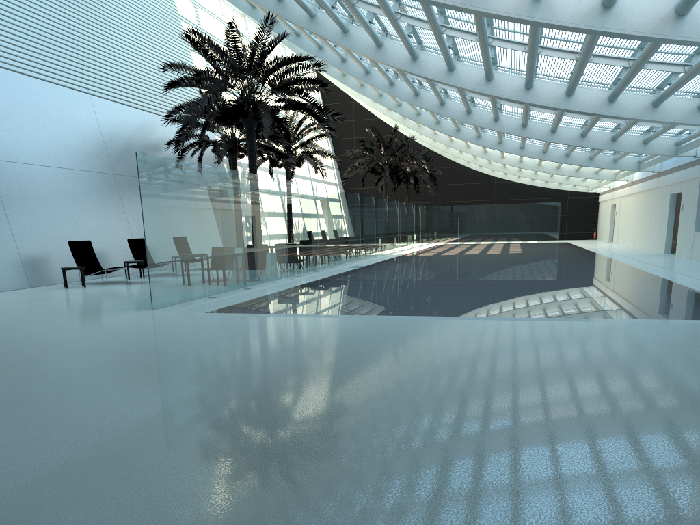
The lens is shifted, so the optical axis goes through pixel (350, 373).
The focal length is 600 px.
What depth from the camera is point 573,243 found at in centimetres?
3748

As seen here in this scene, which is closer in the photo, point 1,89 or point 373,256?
point 1,89

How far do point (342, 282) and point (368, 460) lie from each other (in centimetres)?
1211

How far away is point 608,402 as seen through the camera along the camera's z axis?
4.54m

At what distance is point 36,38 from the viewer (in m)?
17.4

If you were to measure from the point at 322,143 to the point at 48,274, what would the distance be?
3139 centimetres

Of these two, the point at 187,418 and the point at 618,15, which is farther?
the point at 618,15

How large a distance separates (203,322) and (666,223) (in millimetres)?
21095

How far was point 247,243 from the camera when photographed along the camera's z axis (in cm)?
1421

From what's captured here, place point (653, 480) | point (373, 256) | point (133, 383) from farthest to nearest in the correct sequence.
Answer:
point (373, 256) → point (133, 383) → point (653, 480)

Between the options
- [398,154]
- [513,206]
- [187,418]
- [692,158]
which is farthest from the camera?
[513,206]

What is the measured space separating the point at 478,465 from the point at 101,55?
72.5 feet

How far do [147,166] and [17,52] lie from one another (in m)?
10.0

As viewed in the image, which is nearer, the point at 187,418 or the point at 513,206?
the point at 187,418

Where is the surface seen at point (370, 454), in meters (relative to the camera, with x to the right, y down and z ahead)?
(0.12, 0.49, 3.62)

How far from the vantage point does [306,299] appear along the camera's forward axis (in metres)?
12.0

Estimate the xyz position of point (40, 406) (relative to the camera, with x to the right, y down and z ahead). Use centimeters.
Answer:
(-250, 27, 481)

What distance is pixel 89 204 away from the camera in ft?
59.8

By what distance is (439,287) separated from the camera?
13554 millimetres

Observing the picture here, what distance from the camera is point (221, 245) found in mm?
12923

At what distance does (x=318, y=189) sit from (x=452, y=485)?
684 inches

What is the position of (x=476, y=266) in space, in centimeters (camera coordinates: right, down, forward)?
(416, -351, 1965)

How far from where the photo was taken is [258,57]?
15.6m
